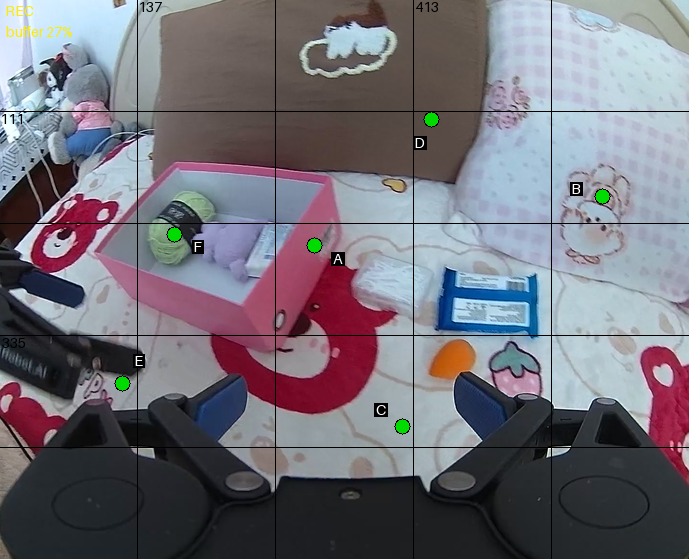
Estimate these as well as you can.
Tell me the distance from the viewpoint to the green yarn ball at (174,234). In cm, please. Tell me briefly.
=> 47.1 centimeters, roughly.
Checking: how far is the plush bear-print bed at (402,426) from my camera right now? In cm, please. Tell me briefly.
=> Approximately 33.4 centimeters.
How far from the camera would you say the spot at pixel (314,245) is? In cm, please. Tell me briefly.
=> Roughly 41.8 centimeters from the viewpoint.
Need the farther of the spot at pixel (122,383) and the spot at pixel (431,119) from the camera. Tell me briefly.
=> It would be the spot at pixel (431,119).
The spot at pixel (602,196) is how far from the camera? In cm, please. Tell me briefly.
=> 35.9 centimeters or so.
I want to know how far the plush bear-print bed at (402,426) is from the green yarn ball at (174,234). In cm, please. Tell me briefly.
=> Somewhere around 39.3 centimeters.
